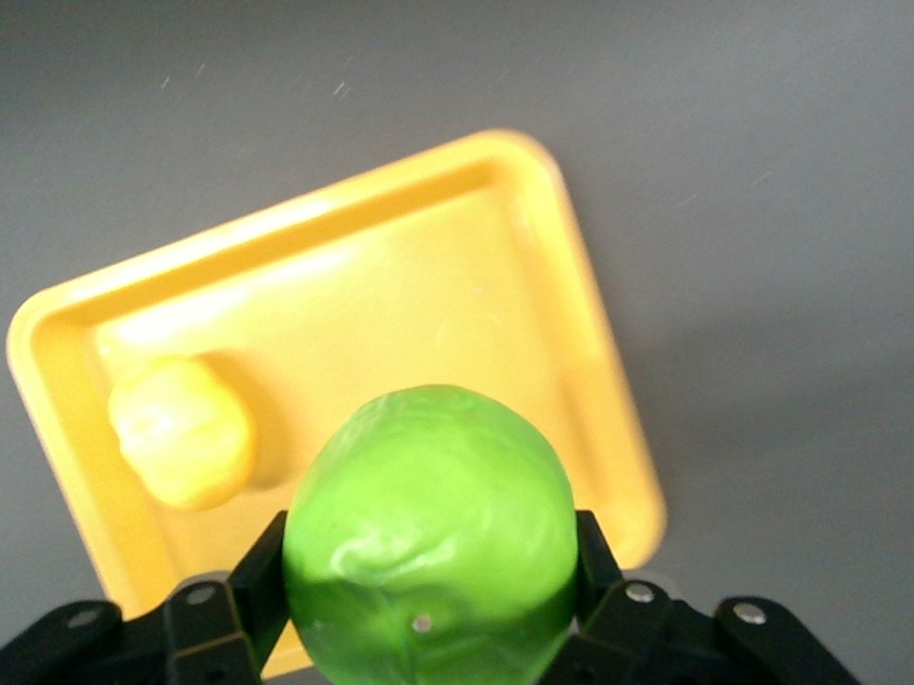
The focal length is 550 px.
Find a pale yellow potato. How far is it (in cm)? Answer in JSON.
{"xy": [182, 424], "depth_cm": 28.6}
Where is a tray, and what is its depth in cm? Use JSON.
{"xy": [436, 267], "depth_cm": 33.0}
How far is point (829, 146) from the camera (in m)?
0.32
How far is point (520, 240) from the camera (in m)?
0.33
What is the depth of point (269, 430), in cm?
34.3
